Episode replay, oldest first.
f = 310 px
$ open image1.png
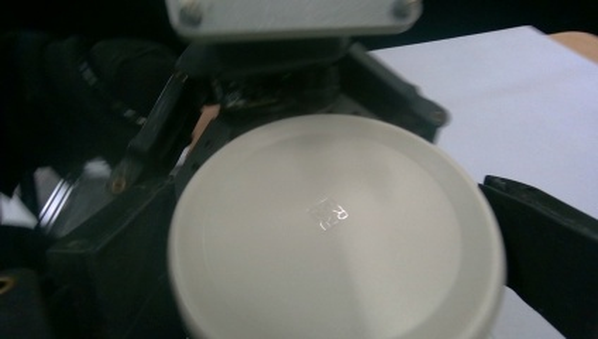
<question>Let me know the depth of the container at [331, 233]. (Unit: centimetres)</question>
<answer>7.2 centimetres.</answer>
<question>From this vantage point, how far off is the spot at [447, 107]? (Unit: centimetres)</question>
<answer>35.8 centimetres.</answer>
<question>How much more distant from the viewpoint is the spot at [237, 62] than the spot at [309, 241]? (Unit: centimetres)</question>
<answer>2.3 centimetres.</answer>
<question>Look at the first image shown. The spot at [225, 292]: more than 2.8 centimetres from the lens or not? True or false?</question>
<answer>True.</answer>
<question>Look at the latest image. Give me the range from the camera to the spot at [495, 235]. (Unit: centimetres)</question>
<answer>6.9 centimetres.</answer>
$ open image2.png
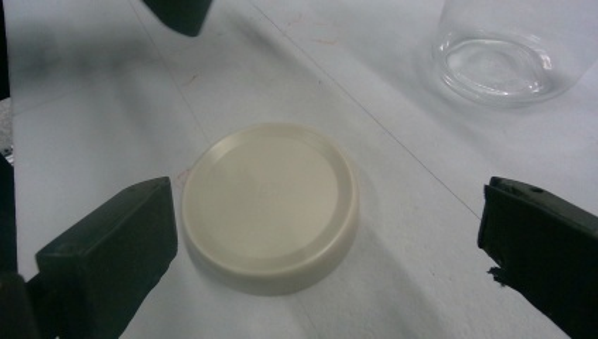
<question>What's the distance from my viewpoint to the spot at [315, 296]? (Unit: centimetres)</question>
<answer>13.1 centimetres.</answer>
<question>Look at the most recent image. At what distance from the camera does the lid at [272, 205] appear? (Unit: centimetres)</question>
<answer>13.7 centimetres.</answer>
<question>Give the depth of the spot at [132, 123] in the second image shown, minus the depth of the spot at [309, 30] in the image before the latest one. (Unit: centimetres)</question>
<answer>12.2 centimetres.</answer>
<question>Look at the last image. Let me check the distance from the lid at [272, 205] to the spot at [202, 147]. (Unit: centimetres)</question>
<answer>7.0 centimetres.</answer>
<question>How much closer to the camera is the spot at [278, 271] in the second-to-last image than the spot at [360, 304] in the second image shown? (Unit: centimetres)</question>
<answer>6.2 centimetres.</answer>
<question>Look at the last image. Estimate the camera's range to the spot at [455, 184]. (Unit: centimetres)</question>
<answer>15.6 centimetres.</answer>
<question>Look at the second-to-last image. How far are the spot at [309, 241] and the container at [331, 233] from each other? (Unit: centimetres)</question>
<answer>0.6 centimetres.</answer>
